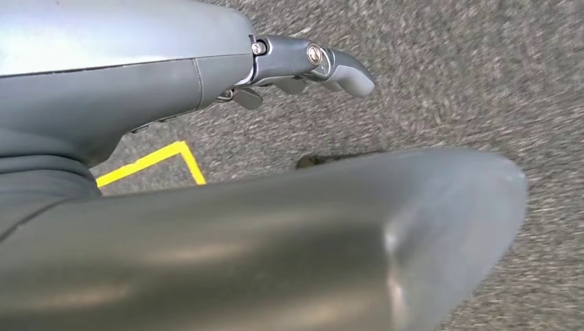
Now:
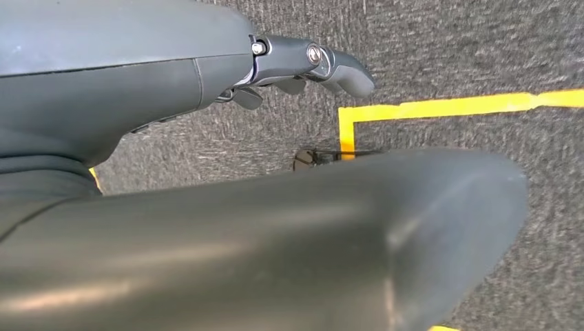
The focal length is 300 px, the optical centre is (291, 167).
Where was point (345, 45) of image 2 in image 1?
[339, 45]
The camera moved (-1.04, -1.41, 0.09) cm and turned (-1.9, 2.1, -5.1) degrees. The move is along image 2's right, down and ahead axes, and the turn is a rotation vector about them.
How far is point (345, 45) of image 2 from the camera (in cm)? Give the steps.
Same point in image 1: (339, 45)
Lens distortion: small
Without the rotation = (339, 45) rotated by (1.9, -2.1, 5.1) degrees = (340, 38)
Shift in y = 38 - 45 = -7 px, too small to triangulate
Depth ≈ 65.3 cm
